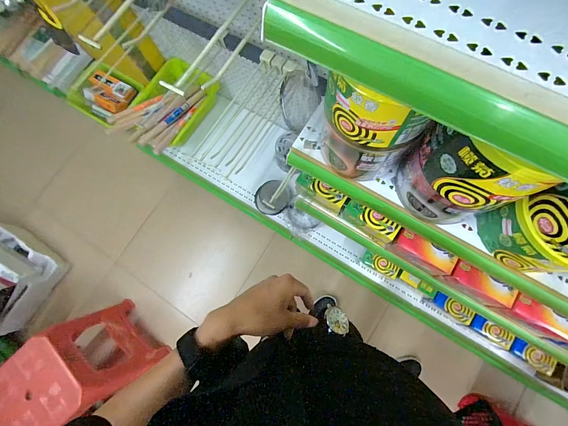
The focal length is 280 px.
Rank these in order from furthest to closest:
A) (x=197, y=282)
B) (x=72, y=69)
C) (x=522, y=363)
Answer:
(x=72, y=69) > (x=197, y=282) > (x=522, y=363)

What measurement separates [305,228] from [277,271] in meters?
0.285

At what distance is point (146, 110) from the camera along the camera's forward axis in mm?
1230

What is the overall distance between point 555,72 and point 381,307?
47.69 inches

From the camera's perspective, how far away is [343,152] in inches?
16.98

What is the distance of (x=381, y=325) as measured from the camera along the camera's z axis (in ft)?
4.105

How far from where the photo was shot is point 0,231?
125.3 centimetres

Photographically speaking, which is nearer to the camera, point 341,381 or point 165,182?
point 341,381

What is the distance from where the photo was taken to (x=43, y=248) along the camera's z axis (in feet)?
4.447

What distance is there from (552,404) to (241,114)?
1.740m

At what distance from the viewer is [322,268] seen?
4.286ft

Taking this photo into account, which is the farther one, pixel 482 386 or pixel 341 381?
pixel 482 386

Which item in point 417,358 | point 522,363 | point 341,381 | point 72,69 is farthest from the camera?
point 72,69

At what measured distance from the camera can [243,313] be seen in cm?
33.3

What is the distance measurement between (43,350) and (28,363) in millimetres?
44

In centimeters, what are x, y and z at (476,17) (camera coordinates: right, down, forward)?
(14.0, -14.2, 20.4)

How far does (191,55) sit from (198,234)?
86.0 centimetres

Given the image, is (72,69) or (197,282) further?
(72,69)

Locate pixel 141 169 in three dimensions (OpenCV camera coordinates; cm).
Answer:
(-73.7, -22.5, 145.3)

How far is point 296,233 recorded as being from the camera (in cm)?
113.6

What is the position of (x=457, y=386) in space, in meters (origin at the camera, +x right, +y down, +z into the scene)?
(0.701, 0.701, 1.133)

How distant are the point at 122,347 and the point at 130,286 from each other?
0.354 m

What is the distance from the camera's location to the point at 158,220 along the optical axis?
1422mm
